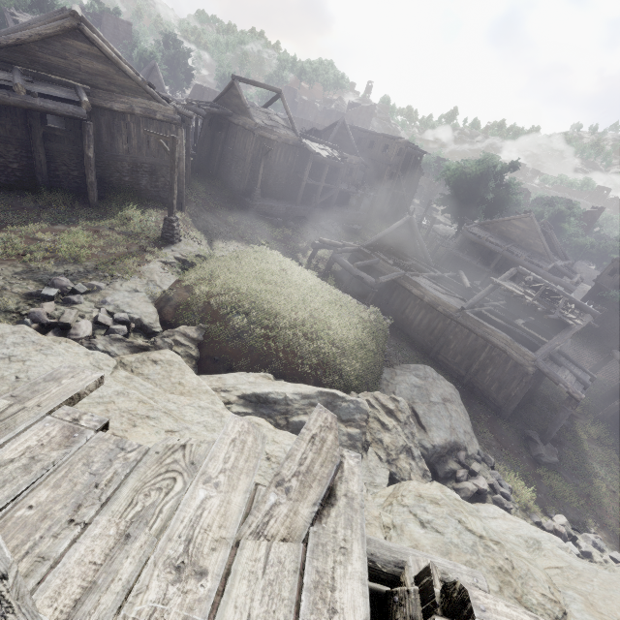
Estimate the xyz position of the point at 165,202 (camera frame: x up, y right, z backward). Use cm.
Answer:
(704, -952, -2038)

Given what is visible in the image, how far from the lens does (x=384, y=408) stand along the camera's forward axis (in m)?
11.4

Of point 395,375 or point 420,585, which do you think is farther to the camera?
point 395,375

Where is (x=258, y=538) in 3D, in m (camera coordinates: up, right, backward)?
(-1.71, -0.39, -2.32)

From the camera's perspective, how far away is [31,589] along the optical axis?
1.75m

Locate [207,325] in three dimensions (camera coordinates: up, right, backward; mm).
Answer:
(-582, -3722, -11289)

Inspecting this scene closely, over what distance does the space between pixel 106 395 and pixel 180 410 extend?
1657mm

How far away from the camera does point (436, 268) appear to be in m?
28.9

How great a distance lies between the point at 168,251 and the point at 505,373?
18854mm

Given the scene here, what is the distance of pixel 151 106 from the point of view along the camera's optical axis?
1741 centimetres

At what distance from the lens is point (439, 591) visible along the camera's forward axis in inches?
88.5

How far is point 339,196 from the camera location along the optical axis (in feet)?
122

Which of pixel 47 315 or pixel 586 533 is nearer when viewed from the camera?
pixel 47 315

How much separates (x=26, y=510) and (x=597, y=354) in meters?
43.1

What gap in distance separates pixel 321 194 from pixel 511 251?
69.3 feet

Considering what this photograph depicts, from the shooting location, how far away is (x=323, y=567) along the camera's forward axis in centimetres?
222

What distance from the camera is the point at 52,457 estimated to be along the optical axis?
96.9 inches

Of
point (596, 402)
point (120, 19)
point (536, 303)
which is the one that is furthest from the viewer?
point (120, 19)

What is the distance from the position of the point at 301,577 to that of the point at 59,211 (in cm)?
1889

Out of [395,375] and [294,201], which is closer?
[395,375]

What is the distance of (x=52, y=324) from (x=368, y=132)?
1627 inches

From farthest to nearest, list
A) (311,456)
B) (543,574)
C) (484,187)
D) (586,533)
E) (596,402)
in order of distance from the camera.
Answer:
(484,187), (596,402), (586,533), (543,574), (311,456)

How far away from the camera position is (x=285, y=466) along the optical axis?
2.73 m
